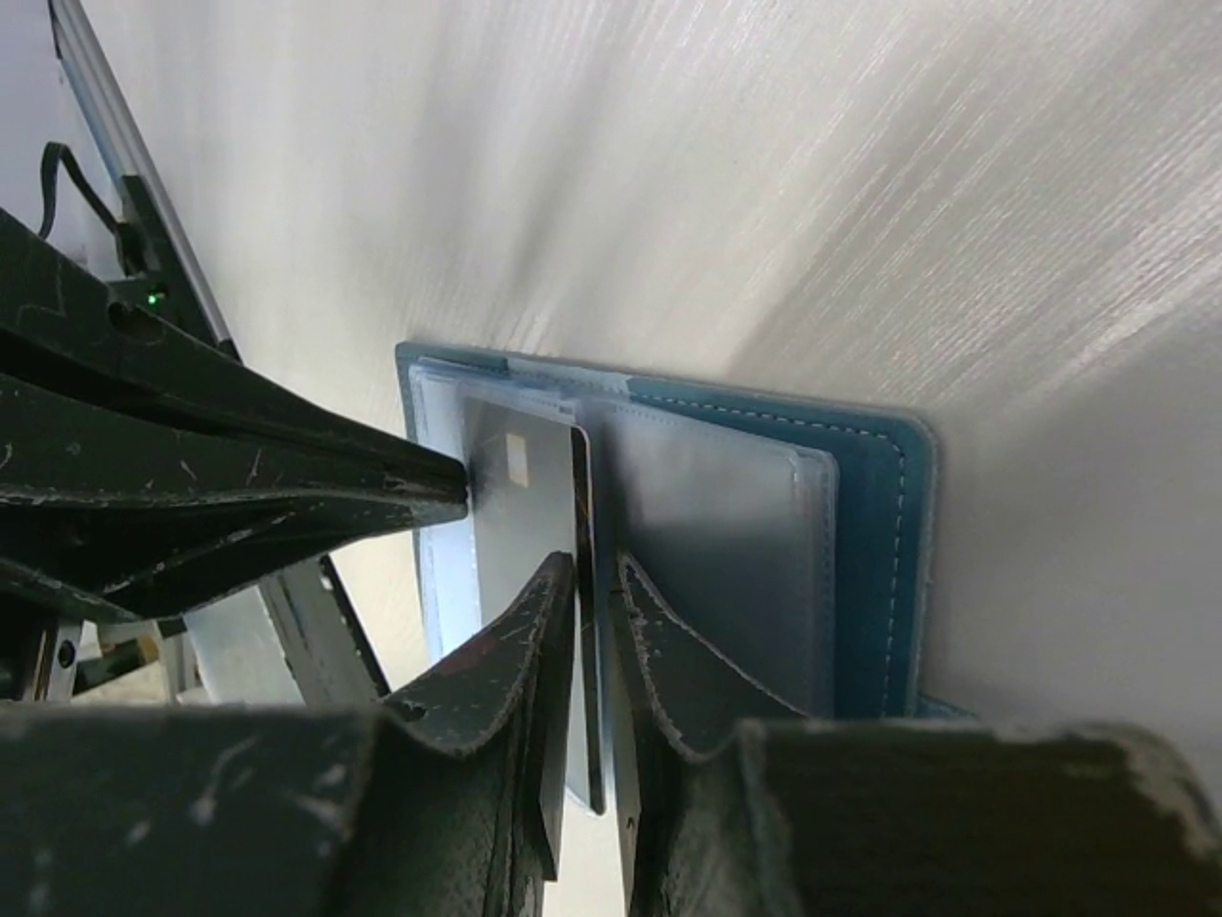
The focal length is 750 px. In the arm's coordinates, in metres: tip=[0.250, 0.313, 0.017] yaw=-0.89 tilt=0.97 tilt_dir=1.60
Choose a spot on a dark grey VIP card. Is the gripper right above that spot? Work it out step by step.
Dark grey VIP card: at (527, 463)
Where the gripper would land: (597, 564)
Offset right in the image ~ -0.024 m
Offset up in the image ~ 0.015 m
Image right, in the arm's axes = (cos(yaw), sin(yaw)) = (cos(-0.89), sin(-0.89)) = (0.629, -0.777)
Image up, in the arm's axes = (-sin(yaw), cos(yaw)) = (0.777, 0.629)
Move = offset right * image right + offset up * image up = -0.024 * (0.629, -0.777) + 0.015 * (0.777, 0.629) = (-0.003, 0.028) m
New position = tip + move = (0.250, 0.313) + (-0.003, 0.028) = (0.247, 0.341) m
Distance to move = sqrt((-0.003)**2 + 0.028**2) = 0.028 m
Lined up (within 0.02 m)? 0.028 >= 0.02, so no
